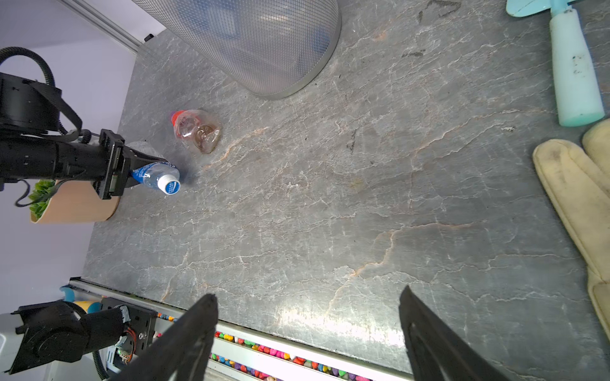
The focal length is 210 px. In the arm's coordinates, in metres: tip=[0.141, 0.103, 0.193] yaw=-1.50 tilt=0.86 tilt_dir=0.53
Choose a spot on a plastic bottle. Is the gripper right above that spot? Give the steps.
Plastic bottle: at (195, 124)
Where the gripper would land: (377, 270)
Offset right in the picture ≈ -0.320 m
Offset up in the picture ≈ 0.245 m
Picture right, in the arm's axes = (cos(yaw), sin(yaw)) = (cos(-1.50), sin(-1.50)) = (0.071, -0.997)
Picture up, in the arm's axes = (-sin(yaw), cos(yaw)) = (0.997, 0.071)
Move = offset right × picture right + offset up × picture up = -0.320 × (0.071, -0.997) + 0.245 × (0.997, 0.071) = (0.222, 0.336) m
Goal = tip + move = (0.141, 0.103) + (0.222, 0.336) = (0.363, 0.439) m
Length of the move = √(0.222² + 0.336²) = 0.403 m
Lined up (within 0.02 m)? 0.403 ≥ 0.02, so no
